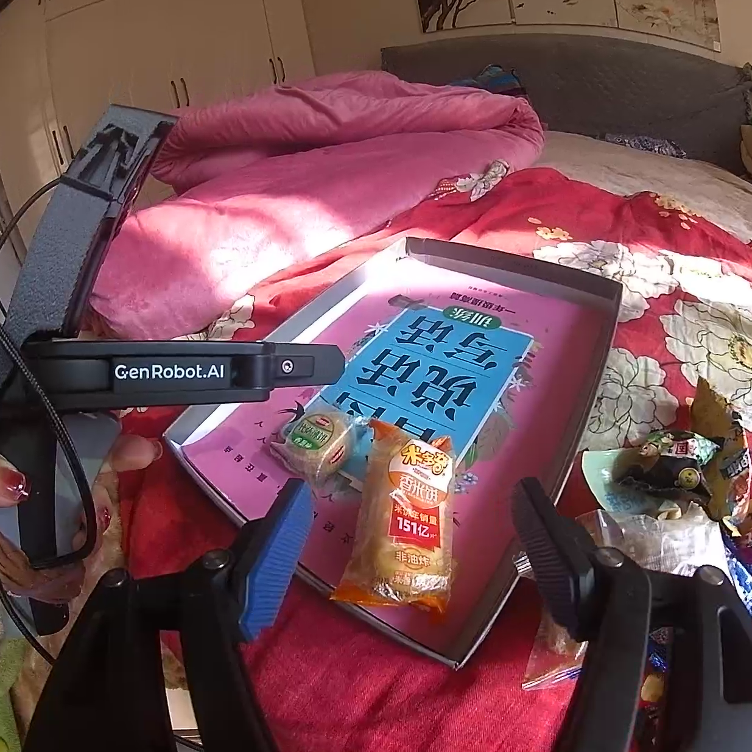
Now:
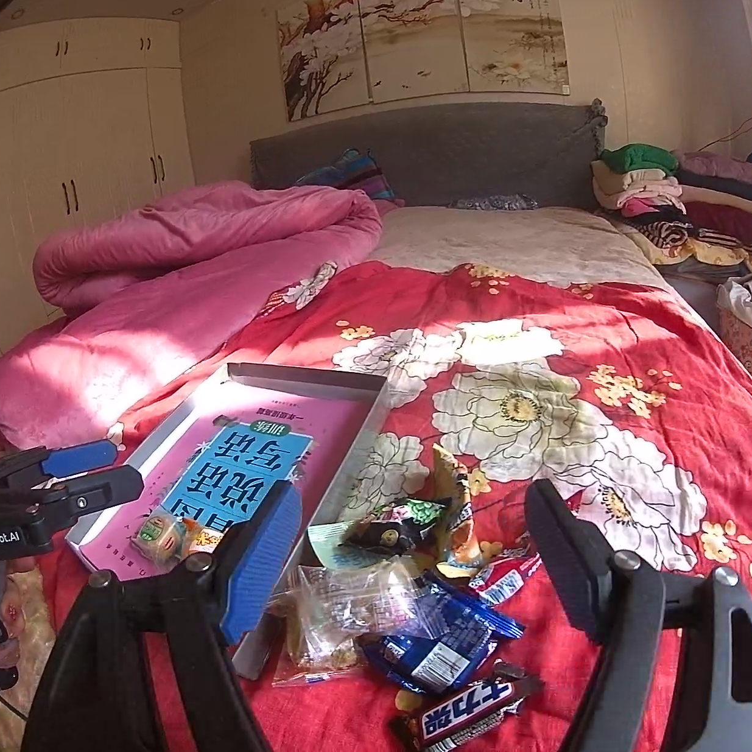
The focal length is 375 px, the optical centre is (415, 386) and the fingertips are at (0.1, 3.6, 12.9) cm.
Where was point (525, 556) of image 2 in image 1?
out of view
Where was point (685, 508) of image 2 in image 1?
out of view
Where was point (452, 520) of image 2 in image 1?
[728, 465]
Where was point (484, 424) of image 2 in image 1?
[718, 362]
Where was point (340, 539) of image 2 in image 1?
[612, 472]
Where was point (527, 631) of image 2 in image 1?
out of view
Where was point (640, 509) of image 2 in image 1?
out of view
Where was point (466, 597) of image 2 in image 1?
[746, 560]
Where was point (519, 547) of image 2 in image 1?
out of view
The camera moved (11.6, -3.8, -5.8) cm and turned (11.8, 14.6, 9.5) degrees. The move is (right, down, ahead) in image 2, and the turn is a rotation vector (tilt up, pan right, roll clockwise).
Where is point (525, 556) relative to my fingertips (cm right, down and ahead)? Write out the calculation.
Match in image 1: out of view, so can't triangulate
Depth ≈ 20.5 cm
Right of the camera ≈ 6.7 cm
Down from the camera ≈ 10.4 cm
Offset = (right, down, depth) − fingertips = (6.7, 10.4, 20.5) − (0.1, 3.6, 12.9) = (6.6, 6.8, 7.6) cm
Is that point where the fingertips would close? no
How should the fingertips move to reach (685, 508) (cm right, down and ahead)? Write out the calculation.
Match in image 1: out of view, so can't triangulate
Depth ≈ 22.5 cm
Right of the camera ≈ 21.2 cm
Down from the camera ≈ 9.5 cm
Offset = (right, down, depth) − fingertips = (21.2, 9.5, 22.5) − (0.1, 3.6, 12.9) = (21.1, 5.9, 9.6) cm
Is that point where the fingertips would close? no
